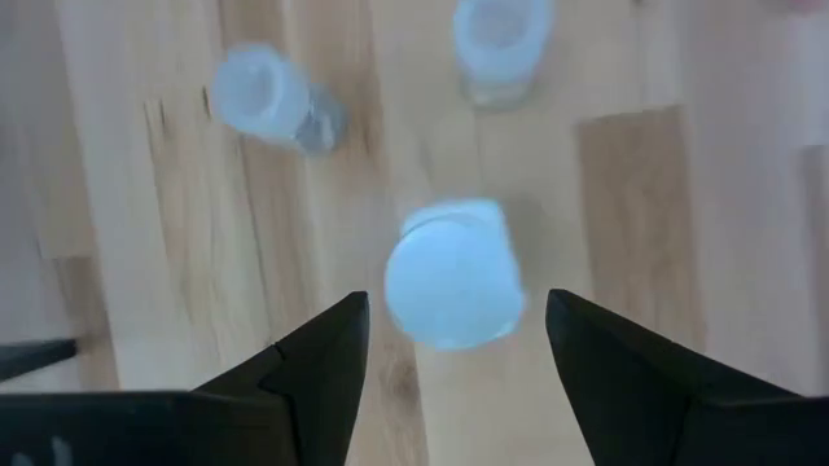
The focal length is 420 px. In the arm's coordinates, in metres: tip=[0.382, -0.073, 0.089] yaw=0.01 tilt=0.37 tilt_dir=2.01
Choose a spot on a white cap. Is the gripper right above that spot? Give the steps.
White cap: at (454, 277)
Spot straight below the gripper: (460, 303)
Error right in the image ≈ -0.002 m
Error up in the image ≈ 0.008 m
Image right, in the arm's axes = (cos(yaw), sin(yaw)) = (cos(0.01), sin(0.01)) = (1.000, 0.010)
Image up, in the arm's axes = (-sin(yaw), cos(yaw)) = (-0.010, 1.000)
Move = error right × image right + error up × image up = -0.002 × (1.000, 0.010) + 0.008 × (-0.010, 1.000) = (-0.002, 0.008) m
Target = tip + move = (0.382, -0.073) + (-0.002, 0.008) = (0.380, -0.065) m
Distance to move = √((-0.002)² + 0.008²) = 0.008 m
Lined up (within 0.02 m)? 0.008 < 0.02, so yes
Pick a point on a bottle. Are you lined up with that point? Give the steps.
Bottle: at (280, 109)
Spot straight below the gripper: (460, 303)
Error right in the image ≈ -0.066 m
Error up in the image ≈ 0.066 m
Image right, in the arm's axes = (cos(yaw), sin(yaw)) = (cos(0.01), sin(0.01)) = (1.000, 0.010)
Image up, in the arm's axes = (-sin(yaw), cos(yaw)) = (-0.010, 1.000)
Move = error right × image right + error up × image up = -0.066 × (1.000, 0.010) + 0.066 × (-0.010, 1.000) = (-0.067, 0.065) m
Target = tip + move = (0.382, -0.073) + (-0.067, 0.065) = (0.315, -0.008) m
Distance to move = √((-0.067)² + 0.065²) = 0.093 m
Lined up (within 0.02 m)? 0.093 ≥ 0.02, so no
